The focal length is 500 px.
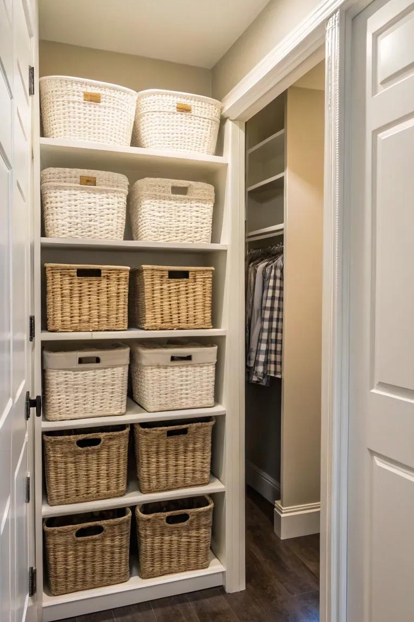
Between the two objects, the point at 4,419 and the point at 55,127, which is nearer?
the point at 4,419

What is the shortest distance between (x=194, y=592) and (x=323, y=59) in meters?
2.35

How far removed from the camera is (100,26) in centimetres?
226

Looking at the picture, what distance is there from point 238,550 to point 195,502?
0.30 m

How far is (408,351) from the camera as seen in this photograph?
4.50 ft

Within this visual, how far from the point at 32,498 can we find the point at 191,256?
140cm

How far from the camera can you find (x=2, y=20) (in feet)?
3.70

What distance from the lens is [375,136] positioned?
59.8 inches

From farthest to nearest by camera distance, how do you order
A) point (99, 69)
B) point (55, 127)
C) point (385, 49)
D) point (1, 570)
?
1. point (99, 69)
2. point (55, 127)
3. point (385, 49)
4. point (1, 570)

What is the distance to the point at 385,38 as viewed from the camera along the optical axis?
4.83 ft

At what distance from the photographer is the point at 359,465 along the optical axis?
158 centimetres

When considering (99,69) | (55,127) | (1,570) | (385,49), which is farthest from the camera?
(99,69)

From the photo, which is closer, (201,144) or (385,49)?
(385,49)

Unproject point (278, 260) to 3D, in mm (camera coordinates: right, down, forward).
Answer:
(425, -299, 3012)

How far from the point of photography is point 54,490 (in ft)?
6.91

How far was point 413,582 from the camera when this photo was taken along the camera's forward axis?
4.35 feet

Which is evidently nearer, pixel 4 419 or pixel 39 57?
pixel 4 419

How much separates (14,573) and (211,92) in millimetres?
2359

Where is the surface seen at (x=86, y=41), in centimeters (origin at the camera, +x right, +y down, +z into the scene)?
(-56, -125, 240)

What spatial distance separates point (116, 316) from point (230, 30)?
1.36m

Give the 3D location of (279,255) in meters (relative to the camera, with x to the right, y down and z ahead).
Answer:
(0.46, -0.35, 3.19)

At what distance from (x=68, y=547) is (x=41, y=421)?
0.57m

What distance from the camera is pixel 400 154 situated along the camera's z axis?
1.41 m
